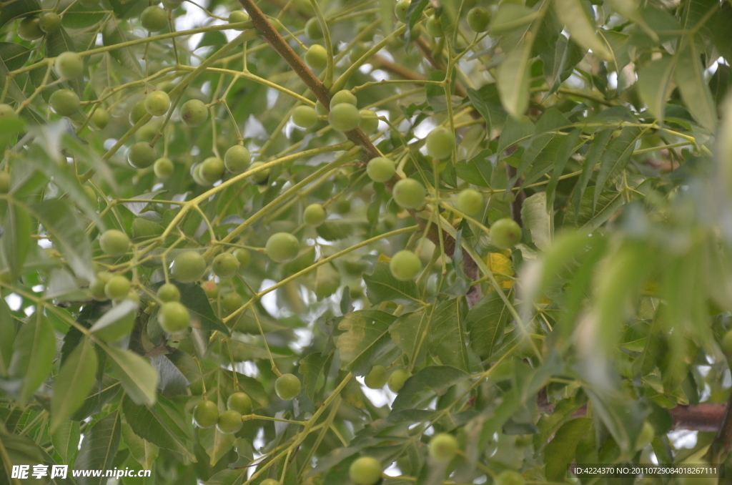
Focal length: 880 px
The physical width of the pointed leaflet at (73, 383) comes out to 0.8 in.
The pointed leaflet at (73, 383) appears at a camera distance of 18.8 in.
The overall length of the pointed leaflet at (73, 383) works out to 2.0 in.
